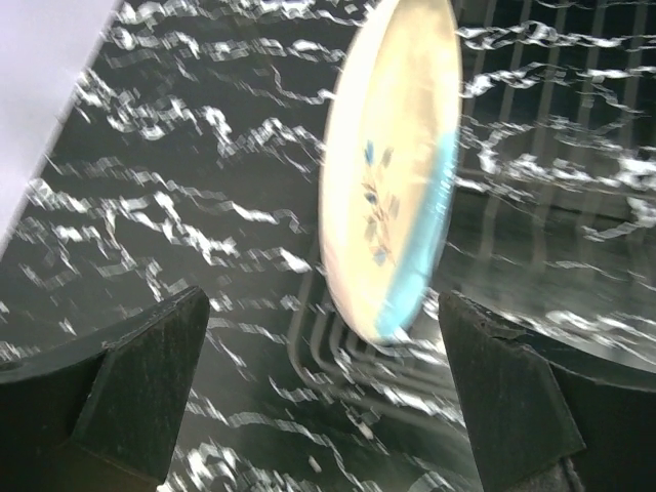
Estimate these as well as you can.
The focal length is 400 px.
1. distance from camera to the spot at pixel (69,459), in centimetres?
Roughly 7.0 cm.
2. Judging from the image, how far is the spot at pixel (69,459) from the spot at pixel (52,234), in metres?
Looks like 0.454 m.
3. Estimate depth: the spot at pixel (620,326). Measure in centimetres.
29.7 cm from the camera.
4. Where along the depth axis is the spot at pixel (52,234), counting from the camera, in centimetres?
Somewhere near 43.8 cm.
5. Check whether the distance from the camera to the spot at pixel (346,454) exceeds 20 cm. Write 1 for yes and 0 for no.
1
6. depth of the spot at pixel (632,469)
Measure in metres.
I'd estimate 0.062 m.
